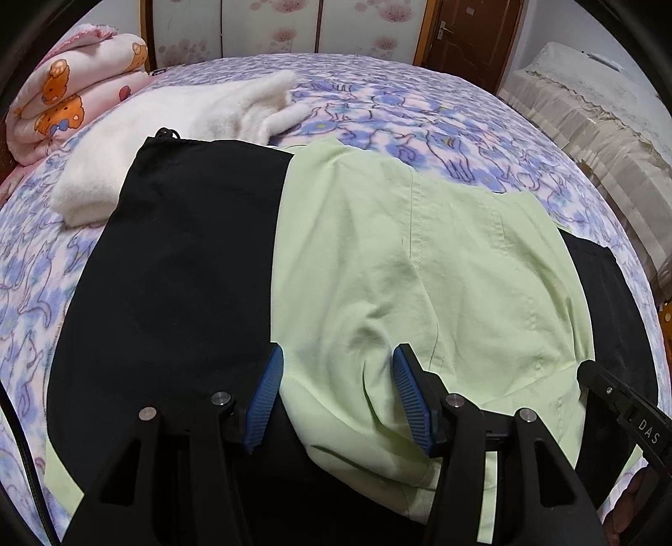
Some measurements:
Query: Point x=311, y=493 further away than point x=205, y=366? Answer in JSON.
Result: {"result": false}
Query: For this image, determine the depth of point x=319, y=449. Measure in centimetres. Answer in JSON.
Result: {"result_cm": 8.7}
Query: How much distance separates the camera from point x=303, y=447? Measure in centimetres. Answer in JSON.
Result: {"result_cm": 8.9}
Query: How far is point x=303, y=325 from where the picture was taken? Measure in centimetres. Answer in JSON.
Result: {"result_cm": 11.5}
